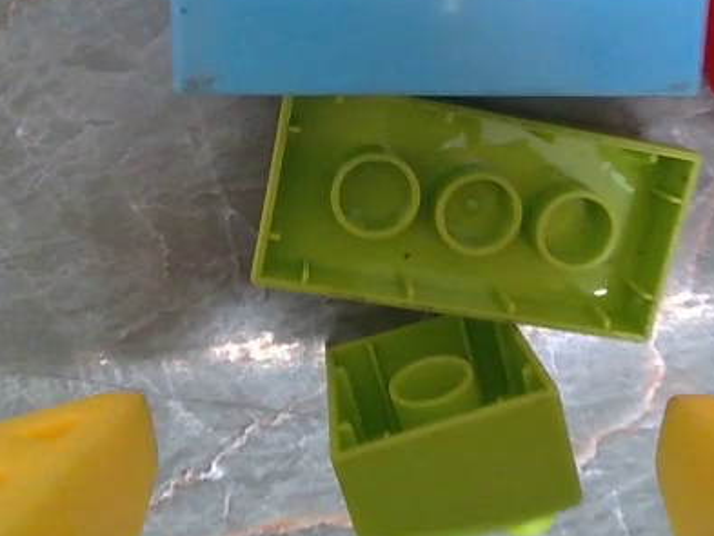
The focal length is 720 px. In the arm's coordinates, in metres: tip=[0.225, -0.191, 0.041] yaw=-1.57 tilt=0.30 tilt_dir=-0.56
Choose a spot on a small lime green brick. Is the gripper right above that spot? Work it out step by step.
Small lime green brick: at (449, 444)
Where the gripper would land: (405, 428)
Gap right in the image ~ 0.006 m
Gap up in the image ~ -0.002 m
Image right, in the arm's axes = (cos(yaw), sin(yaw)) = (cos(-1.57), sin(-1.57)) = (0.001, -1.000)
Image up, in the arm's axes = (-sin(yaw), cos(yaw)) = (1.000, 0.001)
Move = gap right * image right + gap up * image up = 0.006 * (0.001, -1.000) + (-0.002) * (1.000, 0.001) = (-0.002, -0.006) m
New position = tip + move = (0.225, -0.191) + (-0.002, -0.006) = (0.223, -0.197) m
Length of the move = sqrt((-0.002)**2 + (-0.006)**2) = 0.006 m
Lined up (within 0.02 m)? 0.006 < 0.02, so yes
